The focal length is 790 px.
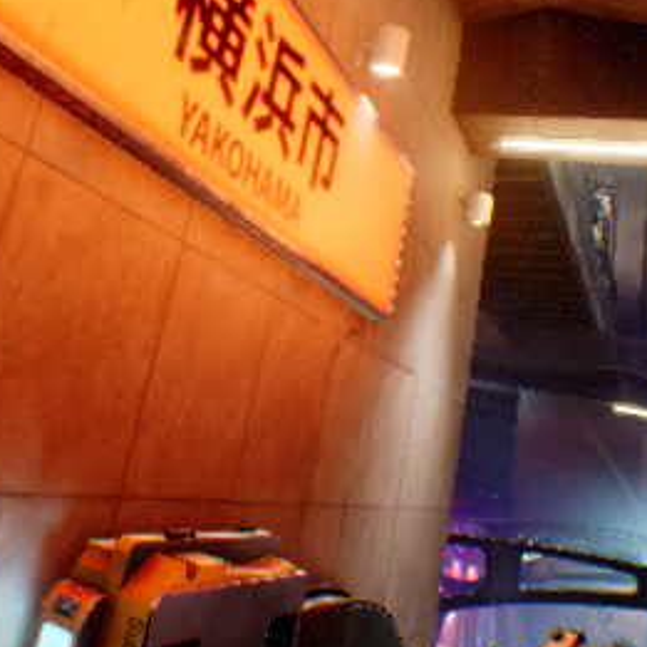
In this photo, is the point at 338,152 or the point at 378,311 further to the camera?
the point at 378,311

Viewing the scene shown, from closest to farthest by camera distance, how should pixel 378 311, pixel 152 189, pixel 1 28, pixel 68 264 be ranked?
pixel 1 28
pixel 68 264
pixel 152 189
pixel 378 311

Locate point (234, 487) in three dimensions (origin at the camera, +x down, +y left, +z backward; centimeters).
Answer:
(111, 68, -605)

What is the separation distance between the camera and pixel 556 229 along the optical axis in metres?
25.8

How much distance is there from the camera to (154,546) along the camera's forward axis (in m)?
4.20

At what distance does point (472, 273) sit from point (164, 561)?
30.9ft

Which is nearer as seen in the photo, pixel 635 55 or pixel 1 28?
pixel 1 28

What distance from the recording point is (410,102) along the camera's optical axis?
8.86 m

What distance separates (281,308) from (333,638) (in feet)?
8.39

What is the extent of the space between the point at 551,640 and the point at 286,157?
10.3 ft

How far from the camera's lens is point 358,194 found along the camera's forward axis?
23.2 ft

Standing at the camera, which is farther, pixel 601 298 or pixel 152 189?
pixel 601 298

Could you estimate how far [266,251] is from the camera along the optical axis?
597 centimetres

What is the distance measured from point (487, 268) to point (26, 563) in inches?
1135

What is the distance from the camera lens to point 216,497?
229 inches

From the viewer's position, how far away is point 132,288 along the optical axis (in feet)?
14.5

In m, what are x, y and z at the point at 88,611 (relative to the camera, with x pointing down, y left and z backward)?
(1.25, 1.08, -3.82)

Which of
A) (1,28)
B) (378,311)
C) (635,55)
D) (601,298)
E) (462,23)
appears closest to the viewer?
(1,28)

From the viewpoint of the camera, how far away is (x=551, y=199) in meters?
22.4

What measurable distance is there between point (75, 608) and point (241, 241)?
2.59m

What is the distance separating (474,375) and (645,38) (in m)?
32.9

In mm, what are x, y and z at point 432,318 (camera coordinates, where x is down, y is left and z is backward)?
(-158, -1350, -10845)

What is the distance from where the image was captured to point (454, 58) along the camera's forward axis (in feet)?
34.3
